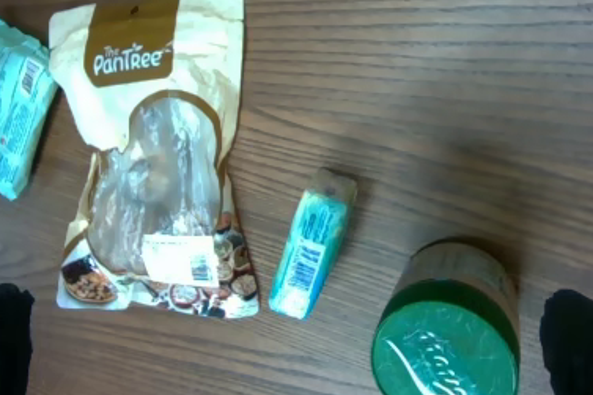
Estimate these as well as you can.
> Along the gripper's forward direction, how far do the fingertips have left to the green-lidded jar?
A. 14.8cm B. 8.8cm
B. 8.8cm
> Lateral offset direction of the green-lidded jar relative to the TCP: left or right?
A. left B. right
B. right
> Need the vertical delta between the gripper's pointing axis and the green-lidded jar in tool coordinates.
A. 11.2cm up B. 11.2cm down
B. 11.2cm down
